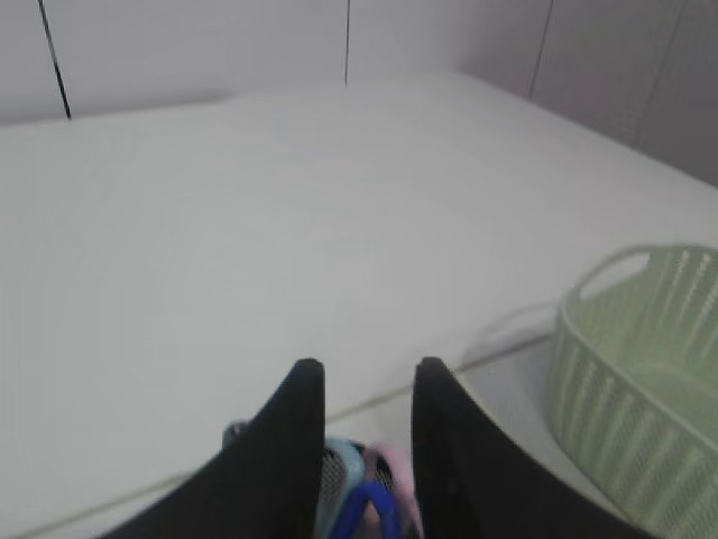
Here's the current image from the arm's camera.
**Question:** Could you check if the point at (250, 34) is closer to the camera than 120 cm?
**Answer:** Yes.

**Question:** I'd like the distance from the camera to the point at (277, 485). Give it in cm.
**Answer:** 7.3

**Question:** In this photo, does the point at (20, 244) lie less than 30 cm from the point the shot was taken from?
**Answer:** No.

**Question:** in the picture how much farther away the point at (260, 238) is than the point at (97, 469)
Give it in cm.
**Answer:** 19.1

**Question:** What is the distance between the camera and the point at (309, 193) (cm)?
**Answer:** 56.2

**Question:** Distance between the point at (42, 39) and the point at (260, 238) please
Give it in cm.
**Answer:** 41.6

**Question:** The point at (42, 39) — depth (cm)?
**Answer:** 66.2

